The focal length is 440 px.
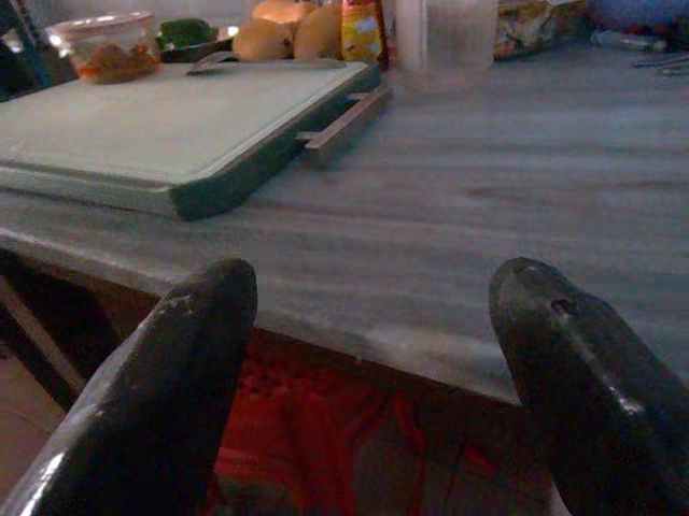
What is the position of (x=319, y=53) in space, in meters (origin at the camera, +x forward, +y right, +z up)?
(0.474, -0.034, 0.223)

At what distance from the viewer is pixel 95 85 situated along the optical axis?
0.470 meters

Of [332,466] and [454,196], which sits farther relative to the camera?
[332,466]

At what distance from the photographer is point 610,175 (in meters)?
0.233

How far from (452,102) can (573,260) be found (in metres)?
0.223

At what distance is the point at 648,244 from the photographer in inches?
7.20

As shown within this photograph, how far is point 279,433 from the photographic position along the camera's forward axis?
45.9cm

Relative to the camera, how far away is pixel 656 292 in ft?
0.526

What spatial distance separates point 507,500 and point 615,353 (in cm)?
88.3

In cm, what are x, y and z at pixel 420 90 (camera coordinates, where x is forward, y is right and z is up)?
(39.7, 6.3, 15.2)

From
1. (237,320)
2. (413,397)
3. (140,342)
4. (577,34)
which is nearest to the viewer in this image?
(140,342)

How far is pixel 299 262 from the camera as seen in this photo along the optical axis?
200 millimetres

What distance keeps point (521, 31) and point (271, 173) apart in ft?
1.074

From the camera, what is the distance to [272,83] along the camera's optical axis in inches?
15.57

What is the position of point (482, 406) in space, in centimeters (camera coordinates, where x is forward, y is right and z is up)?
(15.1, 4.6, -5.2)

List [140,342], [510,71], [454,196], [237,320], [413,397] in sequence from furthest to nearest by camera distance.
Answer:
[510,71] → [454,196] → [413,397] → [237,320] → [140,342]

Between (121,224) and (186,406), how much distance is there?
0.706 feet

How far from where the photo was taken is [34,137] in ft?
1.079

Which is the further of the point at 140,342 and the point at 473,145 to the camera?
the point at 473,145

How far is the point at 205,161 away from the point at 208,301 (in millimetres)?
199

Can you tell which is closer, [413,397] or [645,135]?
[413,397]

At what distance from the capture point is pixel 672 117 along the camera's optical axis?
11.34 inches

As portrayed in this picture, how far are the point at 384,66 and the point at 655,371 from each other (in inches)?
17.89
